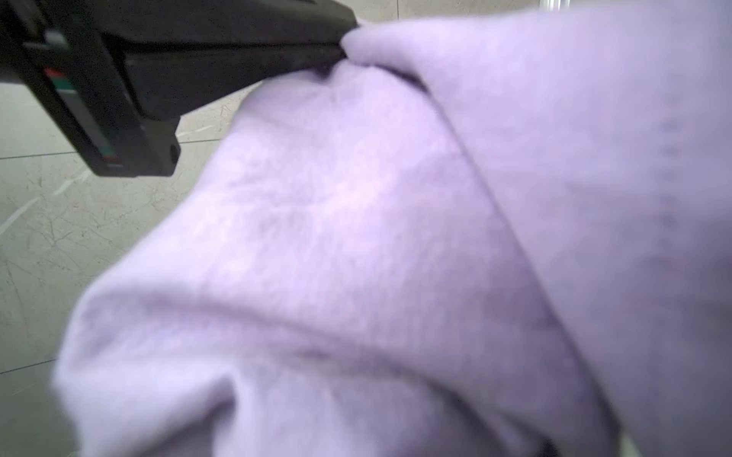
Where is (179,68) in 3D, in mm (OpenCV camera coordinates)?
(-47, -41, 71)

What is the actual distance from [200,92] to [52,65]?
0.031 metres

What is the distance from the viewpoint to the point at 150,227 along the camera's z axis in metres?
0.348

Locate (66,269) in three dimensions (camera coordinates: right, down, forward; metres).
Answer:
(-0.378, 0.052, 0.341)

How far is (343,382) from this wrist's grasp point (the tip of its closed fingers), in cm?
5.3

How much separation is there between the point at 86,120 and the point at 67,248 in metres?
0.400

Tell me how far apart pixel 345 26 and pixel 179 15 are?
0.051m

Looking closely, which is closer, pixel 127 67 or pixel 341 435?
pixel 341 435

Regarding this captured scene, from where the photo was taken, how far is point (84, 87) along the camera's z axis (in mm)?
67

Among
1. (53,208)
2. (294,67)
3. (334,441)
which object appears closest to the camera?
(334,441)

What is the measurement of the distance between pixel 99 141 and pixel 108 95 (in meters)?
0.020

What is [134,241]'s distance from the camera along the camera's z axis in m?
0.348

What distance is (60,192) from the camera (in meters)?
0.326

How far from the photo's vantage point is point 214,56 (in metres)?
0.074

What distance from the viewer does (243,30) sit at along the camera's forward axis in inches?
2.90

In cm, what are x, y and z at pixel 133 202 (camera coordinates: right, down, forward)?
(-28.8, -3.1, 34.1)

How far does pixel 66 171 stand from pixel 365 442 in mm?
468

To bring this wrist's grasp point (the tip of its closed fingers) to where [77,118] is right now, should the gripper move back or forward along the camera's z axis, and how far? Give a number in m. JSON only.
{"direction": "back", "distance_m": 0.021}

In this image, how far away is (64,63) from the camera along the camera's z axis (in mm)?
62

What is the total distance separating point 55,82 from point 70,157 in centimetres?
38.1

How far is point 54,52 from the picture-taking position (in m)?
0.060

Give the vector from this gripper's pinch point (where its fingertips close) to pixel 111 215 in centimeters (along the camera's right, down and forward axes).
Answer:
(-31.6, -6.6, 24.5)

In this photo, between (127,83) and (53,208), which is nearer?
(127,83)

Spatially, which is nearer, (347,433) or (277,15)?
(347,433)

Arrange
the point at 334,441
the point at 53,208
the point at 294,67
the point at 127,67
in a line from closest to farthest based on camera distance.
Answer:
the point at 334,441 < the point at 127,67 < the point at 294,67 < the point at 53,208

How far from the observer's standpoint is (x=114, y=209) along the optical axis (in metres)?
0.339
